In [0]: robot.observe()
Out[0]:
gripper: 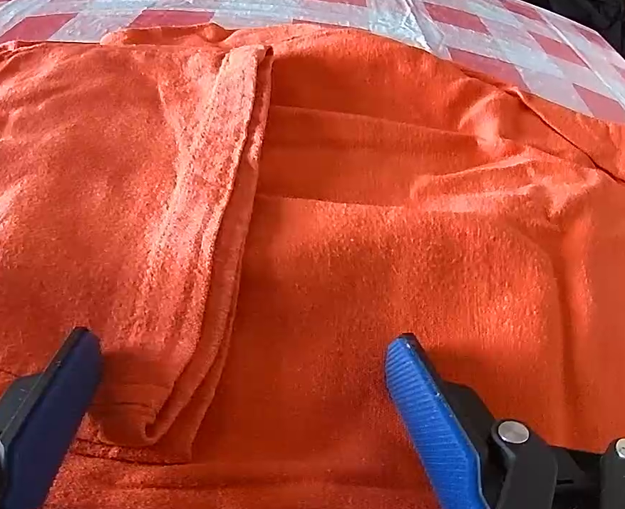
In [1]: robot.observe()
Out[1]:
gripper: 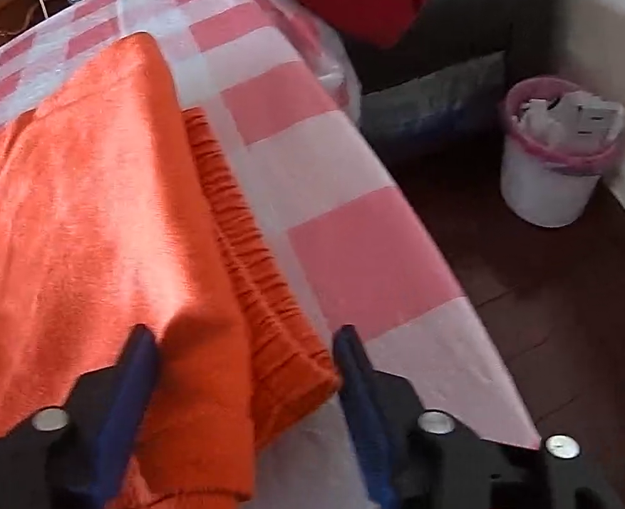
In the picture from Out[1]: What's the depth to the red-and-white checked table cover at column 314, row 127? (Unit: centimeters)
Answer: 20.2
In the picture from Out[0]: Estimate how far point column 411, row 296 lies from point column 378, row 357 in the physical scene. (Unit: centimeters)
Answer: 2.2
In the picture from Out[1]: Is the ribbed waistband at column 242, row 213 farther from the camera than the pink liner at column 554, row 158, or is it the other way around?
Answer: pink liner
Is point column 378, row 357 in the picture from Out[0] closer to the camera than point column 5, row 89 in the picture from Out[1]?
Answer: Yes.
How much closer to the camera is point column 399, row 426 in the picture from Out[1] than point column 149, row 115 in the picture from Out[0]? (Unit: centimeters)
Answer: 8.7
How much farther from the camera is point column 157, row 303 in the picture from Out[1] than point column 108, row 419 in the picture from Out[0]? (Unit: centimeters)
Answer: 2.1
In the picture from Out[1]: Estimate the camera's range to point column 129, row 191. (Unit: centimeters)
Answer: 14.0
